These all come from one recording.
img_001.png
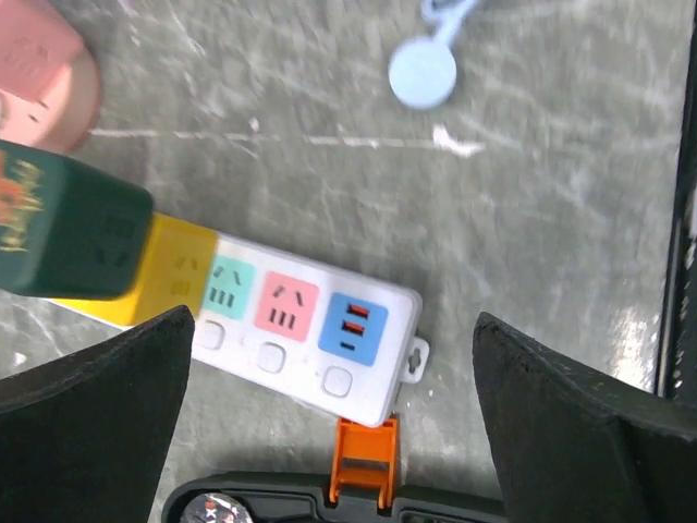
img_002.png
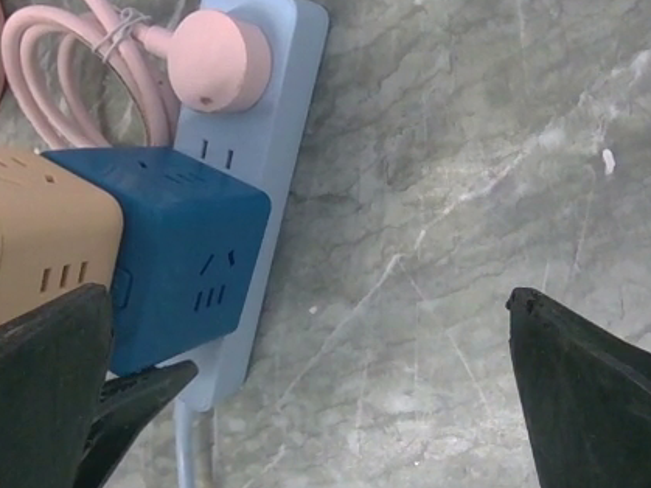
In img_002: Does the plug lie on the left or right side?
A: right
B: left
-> B
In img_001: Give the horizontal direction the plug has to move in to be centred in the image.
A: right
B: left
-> A
